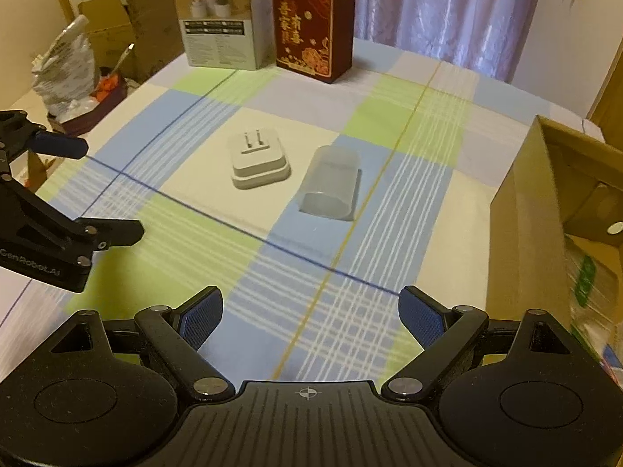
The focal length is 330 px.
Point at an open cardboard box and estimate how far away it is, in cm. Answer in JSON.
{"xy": [526, 187], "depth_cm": 23.2}
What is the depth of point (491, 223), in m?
0.314
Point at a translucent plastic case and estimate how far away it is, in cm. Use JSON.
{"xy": [331, 187], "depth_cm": 34.8}
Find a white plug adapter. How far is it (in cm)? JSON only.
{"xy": [259, 165], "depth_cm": 33.9}
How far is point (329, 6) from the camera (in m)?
0.370
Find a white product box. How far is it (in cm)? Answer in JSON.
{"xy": [224, 18], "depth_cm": 43.0}
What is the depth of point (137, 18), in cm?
88.4
